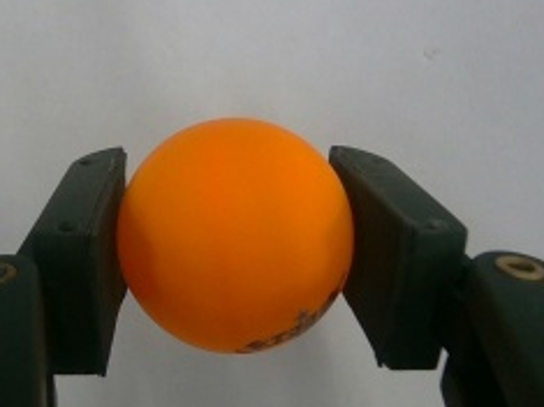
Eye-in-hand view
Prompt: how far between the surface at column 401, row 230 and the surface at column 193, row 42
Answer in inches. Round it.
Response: 4 in

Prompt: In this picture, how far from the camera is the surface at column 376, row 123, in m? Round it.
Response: 0.15 m

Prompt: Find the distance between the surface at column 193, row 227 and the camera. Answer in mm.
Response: 82 mm

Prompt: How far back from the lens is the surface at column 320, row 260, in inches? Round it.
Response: 3 in

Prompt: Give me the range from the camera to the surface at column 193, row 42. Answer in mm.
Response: 150 mm

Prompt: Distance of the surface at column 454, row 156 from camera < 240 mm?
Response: Yes

